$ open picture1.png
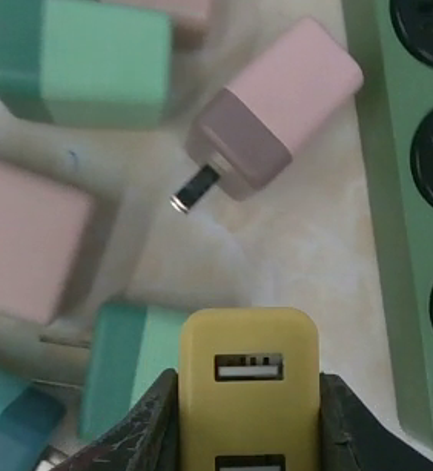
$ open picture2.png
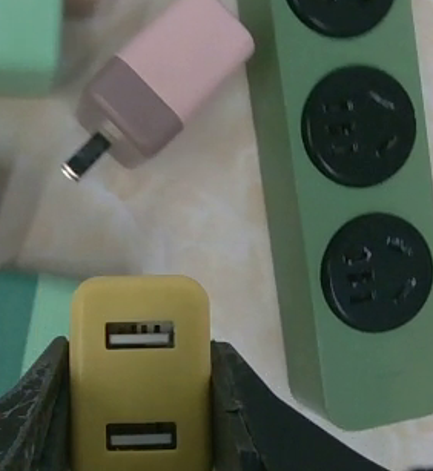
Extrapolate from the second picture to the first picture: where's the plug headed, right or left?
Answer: right
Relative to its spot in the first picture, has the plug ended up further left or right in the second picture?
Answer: left
